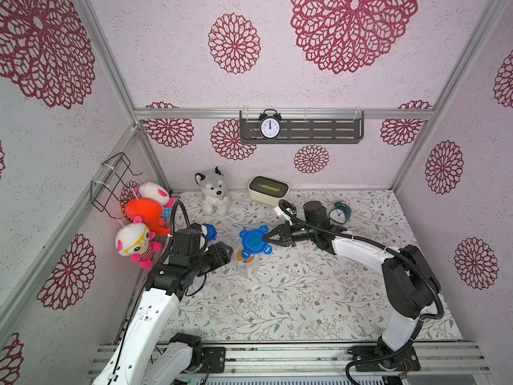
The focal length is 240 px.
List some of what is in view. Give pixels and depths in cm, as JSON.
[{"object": "white pink plush", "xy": [147, 189], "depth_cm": 95.7}, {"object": "white plush with glasses", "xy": [134, 239], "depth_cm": 81.2}, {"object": "aluminium base rail", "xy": [459, 357], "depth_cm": 77.2}, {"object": "green teal alarm clock", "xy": [340, 213], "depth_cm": 107.5}, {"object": "orange red plush toy", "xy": [148, 209], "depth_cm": 90.7}, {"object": "grey husky plush toy", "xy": [214, 186], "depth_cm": 100.7}]
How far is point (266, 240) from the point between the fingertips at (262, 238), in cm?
1.8
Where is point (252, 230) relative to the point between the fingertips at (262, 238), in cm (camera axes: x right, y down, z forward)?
-3.5, -2.6, 0.9
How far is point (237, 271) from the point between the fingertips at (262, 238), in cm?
22.9
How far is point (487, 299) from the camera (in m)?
0.752
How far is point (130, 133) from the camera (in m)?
0.930
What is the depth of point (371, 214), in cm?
114.9
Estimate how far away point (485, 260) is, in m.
0.757
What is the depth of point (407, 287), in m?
0.487
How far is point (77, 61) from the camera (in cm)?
69.3
